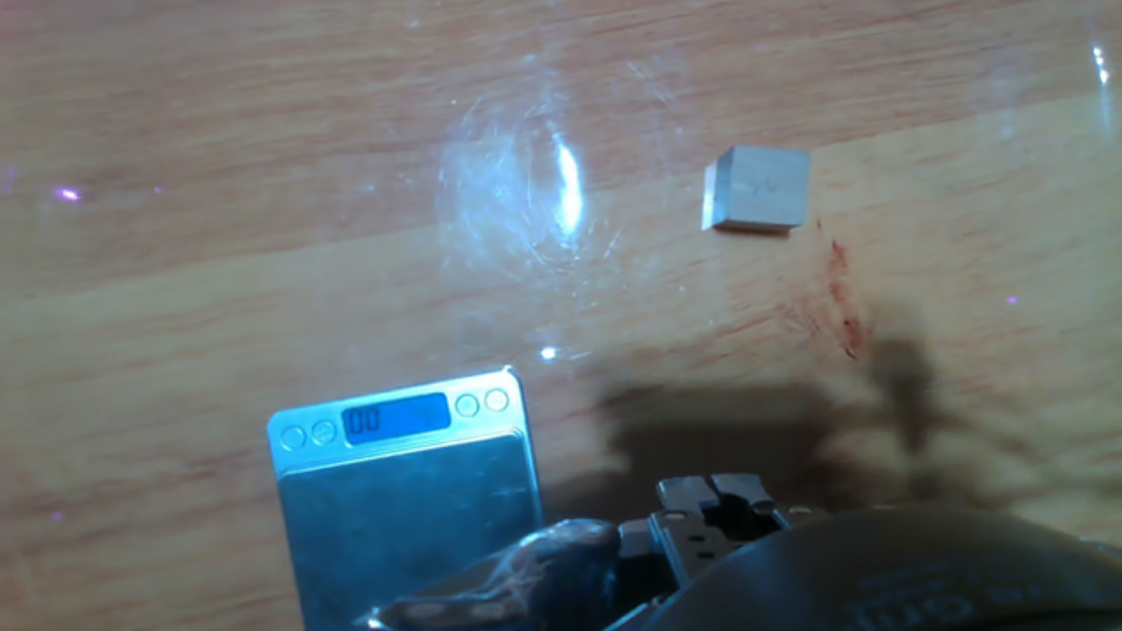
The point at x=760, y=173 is 3.0 centimeters above the table.
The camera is 34.0 centimeters above the table.
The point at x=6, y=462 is 0.0 centimeters above the table.
